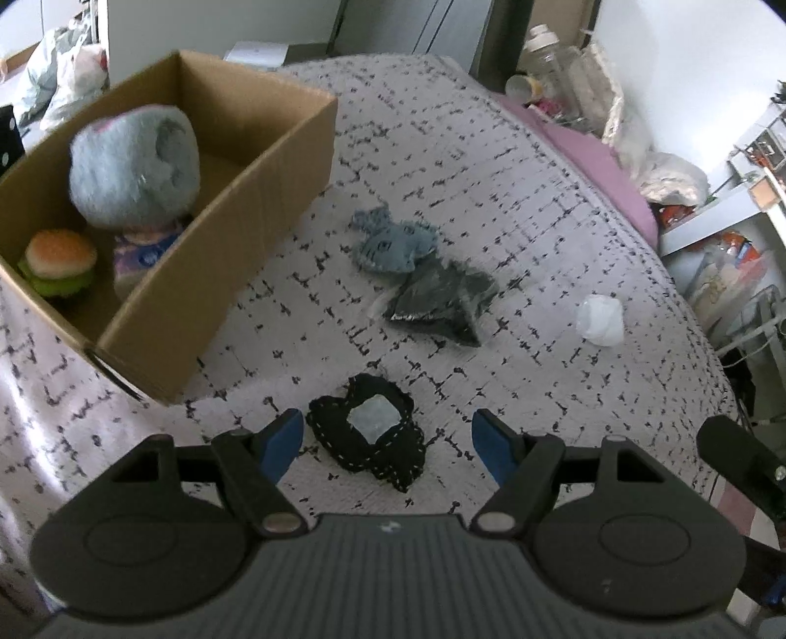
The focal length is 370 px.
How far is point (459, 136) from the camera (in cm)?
36.7
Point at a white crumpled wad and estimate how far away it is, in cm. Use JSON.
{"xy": [600, 320], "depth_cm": 27.4}
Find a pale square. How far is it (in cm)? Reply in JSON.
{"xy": [371, 437], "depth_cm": 18.2}
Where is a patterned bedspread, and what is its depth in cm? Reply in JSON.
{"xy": [516, 196], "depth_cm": 34.7}
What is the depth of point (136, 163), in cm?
14.6
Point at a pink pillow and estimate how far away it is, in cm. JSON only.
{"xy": [589, 161], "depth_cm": 47.0}
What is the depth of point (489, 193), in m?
0.34
